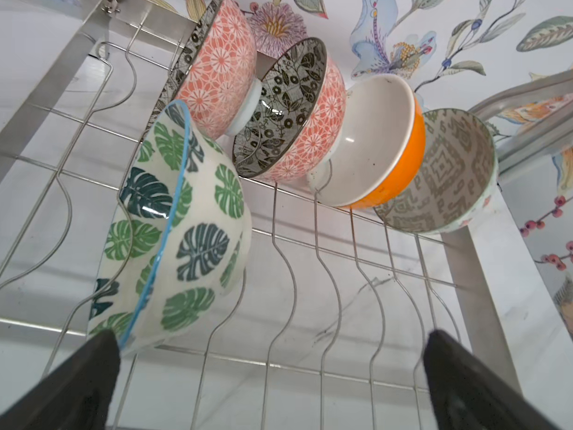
Measured from the camera, the green-leaf bowl @ x=181, y=231 is 11.0 cm away.
The lateral and vertical move bringing the gripper in line with the green-leaf bowl @ x=181, y=231 is 3.2 cm left and 2.1 cm up.
Aligning the TCP with the orange bowl @ x=381, y=146 requires a shift to the right.
To be level with the orange bowl @ x=381, y=146, the gripper must still advance 16.3 cm.
